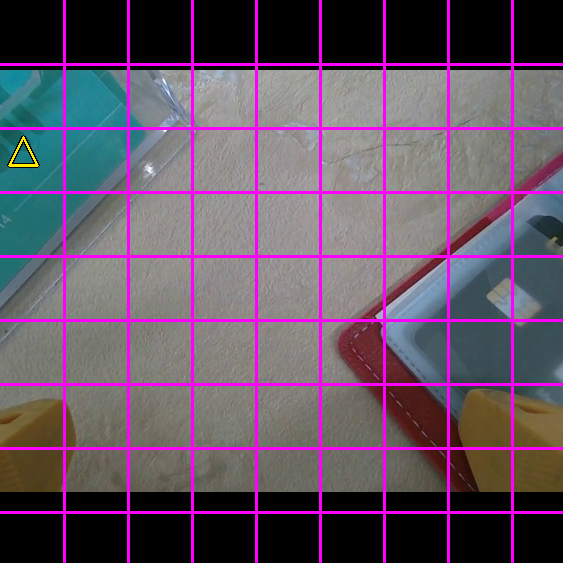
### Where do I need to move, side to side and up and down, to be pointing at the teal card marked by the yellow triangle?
0.066 m left, then 0.054 m up

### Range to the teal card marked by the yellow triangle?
About 0.106 m

